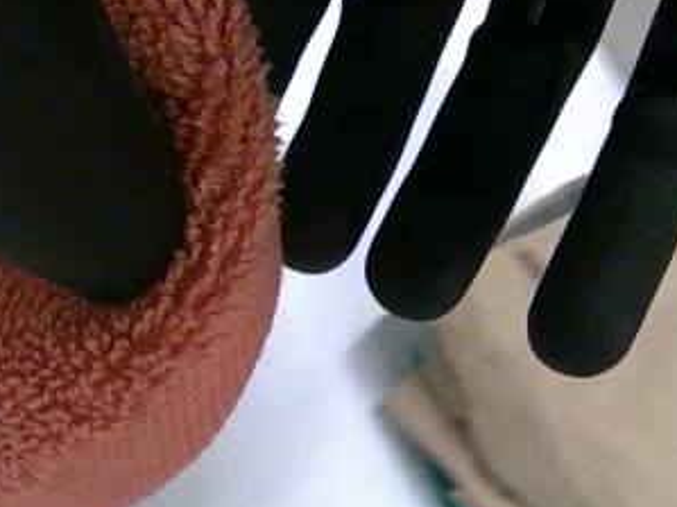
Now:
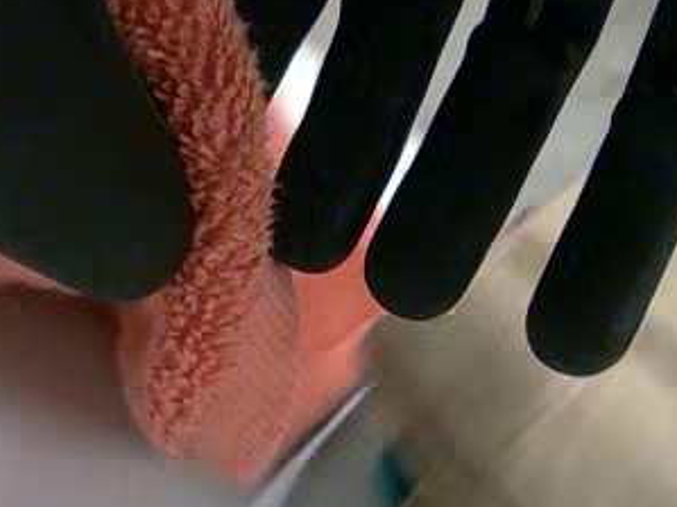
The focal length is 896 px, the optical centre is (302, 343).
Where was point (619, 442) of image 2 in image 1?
[521, 385]
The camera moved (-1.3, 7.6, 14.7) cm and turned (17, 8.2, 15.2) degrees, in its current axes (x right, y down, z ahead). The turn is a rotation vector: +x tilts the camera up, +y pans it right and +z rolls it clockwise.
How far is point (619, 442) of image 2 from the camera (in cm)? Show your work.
Match in image 1: (521, 385)
Lens distortion: small
With the camera's turn undone = (521, 385) rotated by (-17, -8.2, -15.2) degrees = (436, 611)
Disparity in x = 436 - 619 = -183 px
Pixels from centre = 436 - 302 = 134 px
Depth = (focal length * move right - pixels from centre * move ahead) / disparity = (896 * (-1.3) - 134 * 14.7) / (-183) = (-1164.8 - 1969.8) / (-183) = -3134.6 / (-183) = 17.1 cm
